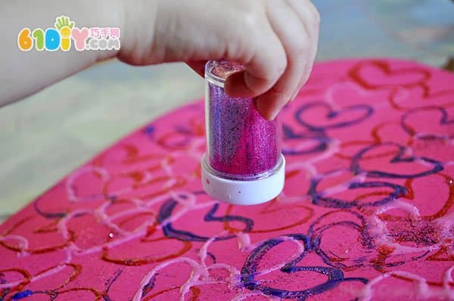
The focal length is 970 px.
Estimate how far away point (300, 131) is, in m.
0.516
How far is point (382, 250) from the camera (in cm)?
38.5
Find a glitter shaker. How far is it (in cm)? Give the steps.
Position in the image: (239, 145)
Edge pixels: (216, 62), (254, 203)
Apparent size = sqrt((254 - 216)**2 + (203 - 62)**2) = 146 px
True size ~ 6.0 cm
Depth = focal length * true size / apparent size = 970 * 6.0 / 146 = 39.9 cm
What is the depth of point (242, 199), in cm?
40.3
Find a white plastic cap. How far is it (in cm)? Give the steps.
Position in the image: (244, 187)
Edge pixels: (202, 184), (283, 186)
Apparent size = sqrt((283 - 202)**2 + (186 - 184)**2) = 81 px
True size ~ 3.4 cm
Depth = focal length * true size / apparent size = 970 * 3.4 / 81 = 40.7 cm
